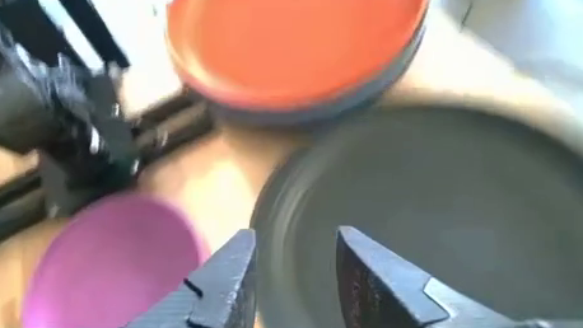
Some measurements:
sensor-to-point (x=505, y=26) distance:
170.3 centimeters
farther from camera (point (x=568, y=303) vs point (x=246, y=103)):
Point (x=246, y=103)
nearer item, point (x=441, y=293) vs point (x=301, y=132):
Point (x=441, y=293)
